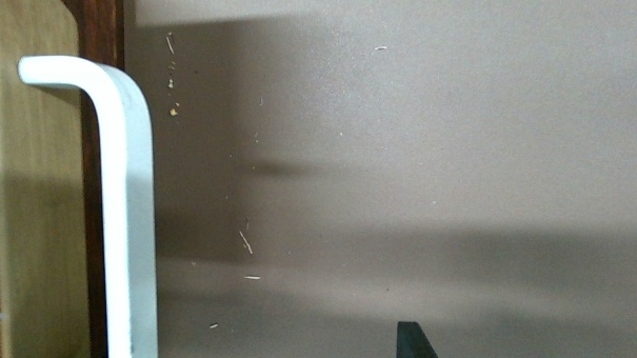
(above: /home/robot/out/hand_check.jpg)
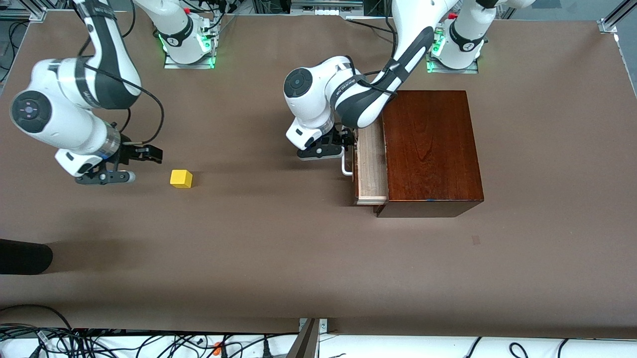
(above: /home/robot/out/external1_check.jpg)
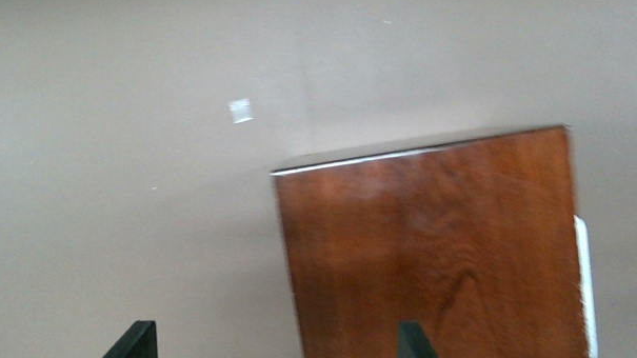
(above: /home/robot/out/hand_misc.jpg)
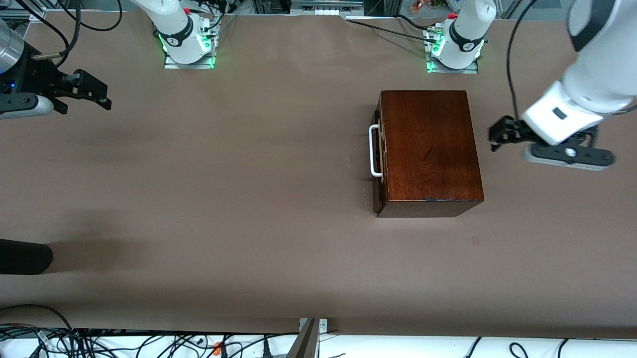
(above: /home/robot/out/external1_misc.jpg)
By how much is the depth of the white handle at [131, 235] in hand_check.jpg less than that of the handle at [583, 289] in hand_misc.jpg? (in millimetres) 247 mm
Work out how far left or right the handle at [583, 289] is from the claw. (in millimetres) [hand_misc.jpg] 257 mm to the right
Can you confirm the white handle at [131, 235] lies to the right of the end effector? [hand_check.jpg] no
